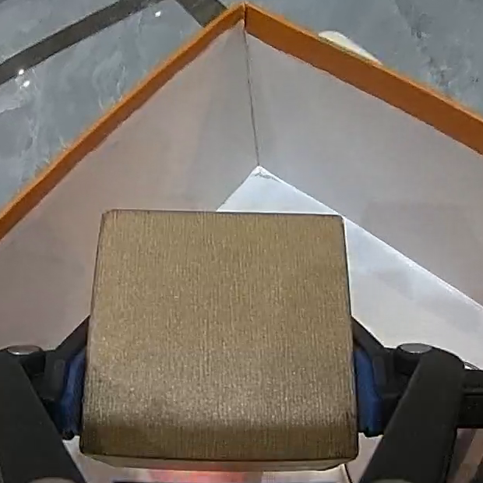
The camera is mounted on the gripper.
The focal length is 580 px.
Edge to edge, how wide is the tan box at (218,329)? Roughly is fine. Approximately 5 centimeters.
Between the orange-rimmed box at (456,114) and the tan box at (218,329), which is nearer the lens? The tan box.
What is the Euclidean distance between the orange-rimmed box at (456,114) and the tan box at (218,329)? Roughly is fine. Approximately 12 centimeters.
